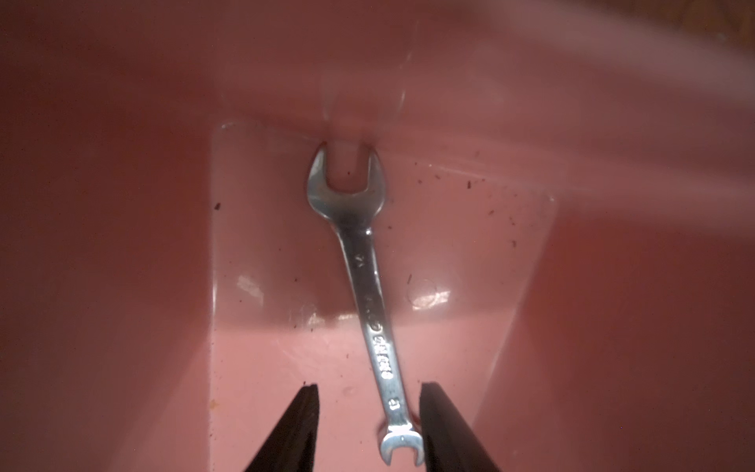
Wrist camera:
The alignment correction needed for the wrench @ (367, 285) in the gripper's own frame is 0.3 centimeters left and 1.9 centimeters up.
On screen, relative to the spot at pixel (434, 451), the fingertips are higher.
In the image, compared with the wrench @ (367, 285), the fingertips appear lower.
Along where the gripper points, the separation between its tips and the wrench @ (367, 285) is 3.2 centimeters.
